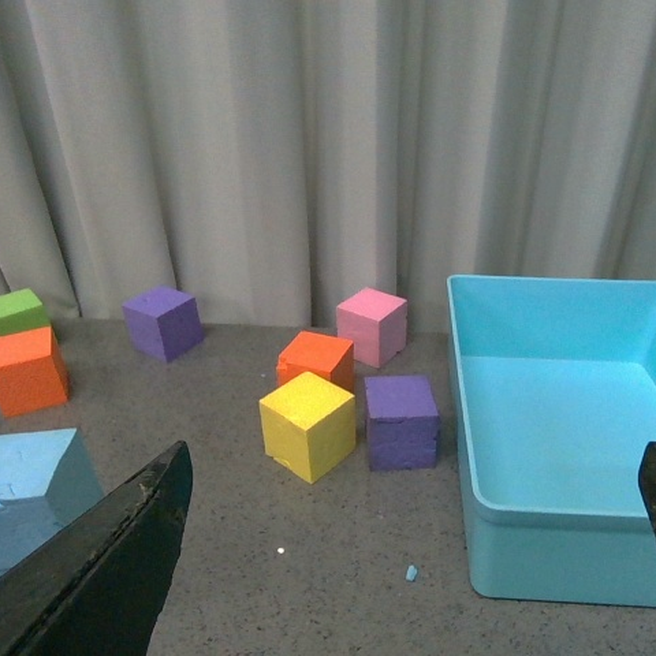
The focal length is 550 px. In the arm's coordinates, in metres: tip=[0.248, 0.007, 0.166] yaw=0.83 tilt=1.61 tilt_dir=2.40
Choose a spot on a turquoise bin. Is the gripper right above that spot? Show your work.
Turquoise bin: pixel (565, 511)
Where the gripper would land: below the picture
Gap right in the picture ≈ 0.104 m
Gap up in the picture ≈ 0.148 m
Picture right, in the arm's axes = (cos(yaw), sin(yaw)) = (cos(0.83), sin(0.83)) = (0.675, 0.738)
Picture up, in the arm's axes = (-sin(yaw), cos(yaw)) = (-0.738, 0.675)
Move = gap right * picture right + gap up * picture up = 0.104 * (0.675, 0.738) + 0.148 * (-0.738, 0.675) = (-0.039, 0.177) m
Goal = tip + move = (0.248, 0.007) + (-0.039, 0.177) = (0.209, 0.184) m
Distance to move = sqrt((-0.039)^2 + 0.177^2) = 0.181 m
Lined up (within 0.02 m)? 0.181 >= 0.02, so no
